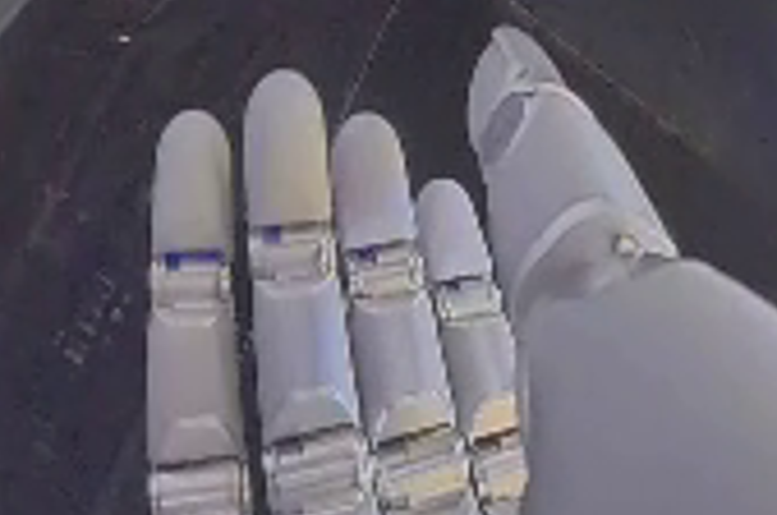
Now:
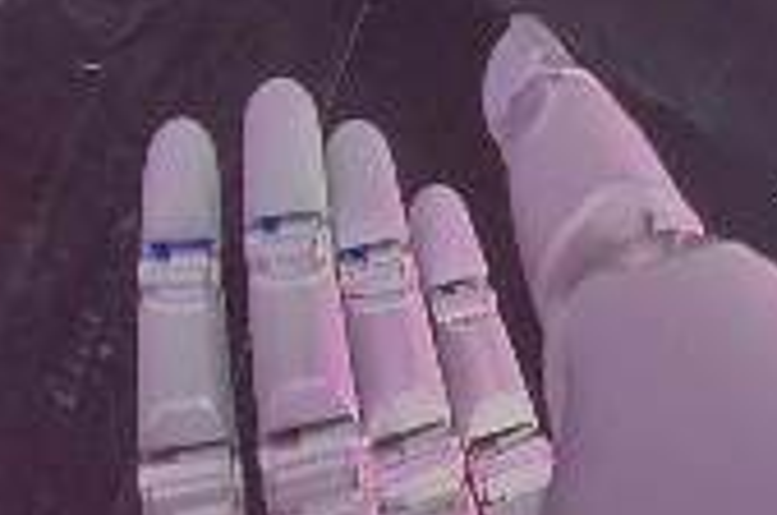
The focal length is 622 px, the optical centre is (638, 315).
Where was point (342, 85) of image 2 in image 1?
[367, 77]
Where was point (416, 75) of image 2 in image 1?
[435, 77]
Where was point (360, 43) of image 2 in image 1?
[386, 41]
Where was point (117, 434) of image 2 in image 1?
[122, 398]
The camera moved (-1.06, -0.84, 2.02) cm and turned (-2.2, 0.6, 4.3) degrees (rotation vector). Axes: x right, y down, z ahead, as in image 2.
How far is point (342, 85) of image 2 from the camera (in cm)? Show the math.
Same point in image 1: (367, 77)
Lens distortion: too large to triangulate
Depth ≈ 73.5 cm
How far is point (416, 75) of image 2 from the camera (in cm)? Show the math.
Same point in image 1: (435, 77)
Lens distortion: too large to triangulate
Depth ≈ 79.2 cm
